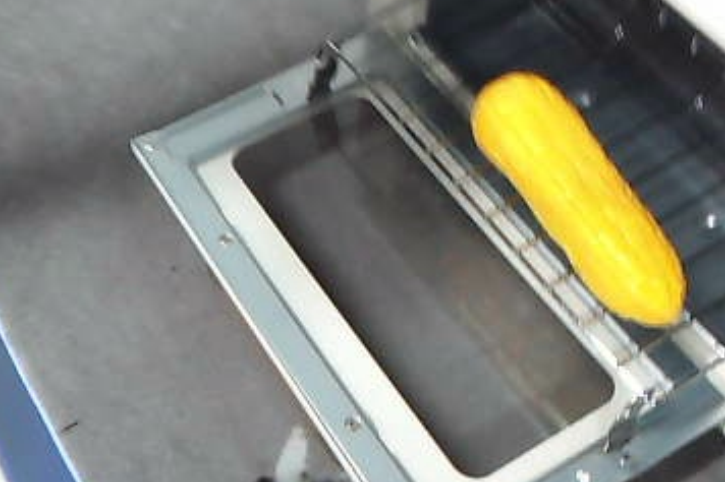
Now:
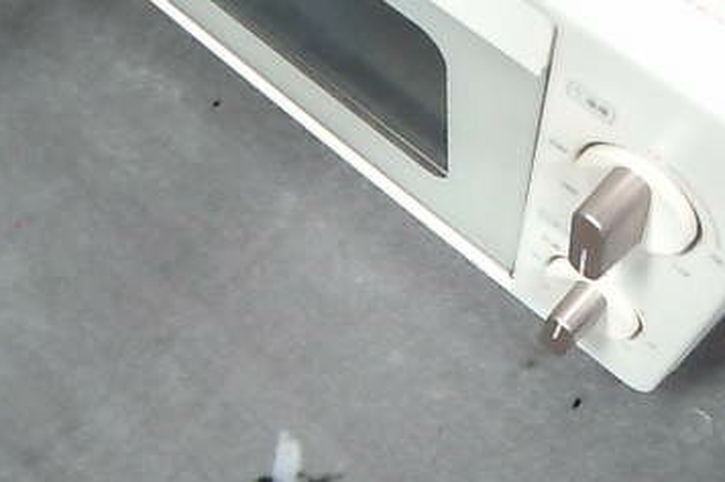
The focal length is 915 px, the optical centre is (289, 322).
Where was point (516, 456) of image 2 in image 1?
out of view
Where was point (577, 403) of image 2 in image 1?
out of view
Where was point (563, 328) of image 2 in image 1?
out of view
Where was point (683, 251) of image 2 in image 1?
out of view
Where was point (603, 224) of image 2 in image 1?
out of view
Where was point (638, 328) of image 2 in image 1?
out of view
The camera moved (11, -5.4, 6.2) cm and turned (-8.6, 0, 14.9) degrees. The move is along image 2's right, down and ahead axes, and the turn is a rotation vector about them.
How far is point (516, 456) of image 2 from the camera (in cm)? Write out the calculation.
Match in image 1: out of view, so can't triangulate
Depth ≈ 36.7 cm
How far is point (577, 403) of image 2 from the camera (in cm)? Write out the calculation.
Match in image 1: out of view, so can't triangulate
Depth ≈ 37.1 cm
